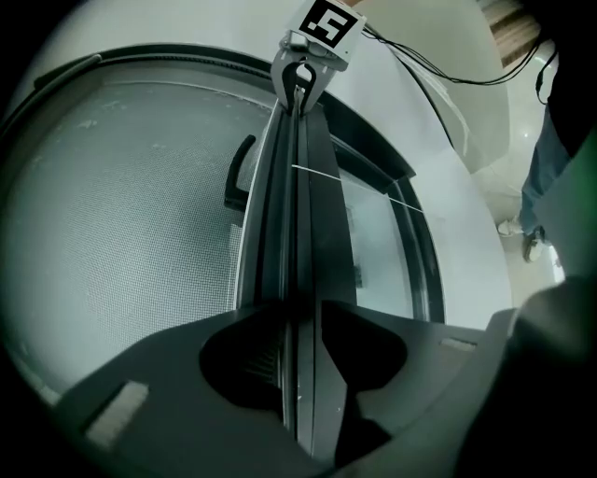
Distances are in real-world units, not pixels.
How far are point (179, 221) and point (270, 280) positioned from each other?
142 millimetres

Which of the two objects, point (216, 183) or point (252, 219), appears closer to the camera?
point (252, 219)

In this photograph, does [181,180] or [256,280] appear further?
[181,180]

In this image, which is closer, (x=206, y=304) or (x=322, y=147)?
(x=206, y=304)

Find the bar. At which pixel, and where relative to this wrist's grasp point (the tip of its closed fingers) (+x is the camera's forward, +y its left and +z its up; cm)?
(294,234), offset (1.0, 1.3, 5.4)

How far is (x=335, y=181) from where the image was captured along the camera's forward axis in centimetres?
16.2

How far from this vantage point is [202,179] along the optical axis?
15.0 centimetres

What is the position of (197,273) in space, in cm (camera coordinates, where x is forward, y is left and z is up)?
(12.9, 11.0, -4.1)

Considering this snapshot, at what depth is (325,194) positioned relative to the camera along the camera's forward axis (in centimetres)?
14.9

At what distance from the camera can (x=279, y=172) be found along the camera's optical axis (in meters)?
0.134

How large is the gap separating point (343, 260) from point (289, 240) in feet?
0.191

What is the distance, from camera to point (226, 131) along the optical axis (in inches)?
7.42

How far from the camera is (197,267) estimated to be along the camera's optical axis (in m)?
0.130

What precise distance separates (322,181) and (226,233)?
4.87 inches

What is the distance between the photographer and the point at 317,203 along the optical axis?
142 mm

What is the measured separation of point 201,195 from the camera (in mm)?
146

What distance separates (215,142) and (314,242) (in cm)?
20.9

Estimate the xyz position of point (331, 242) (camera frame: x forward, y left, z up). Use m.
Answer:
(0.135, -0.030, -0.007)
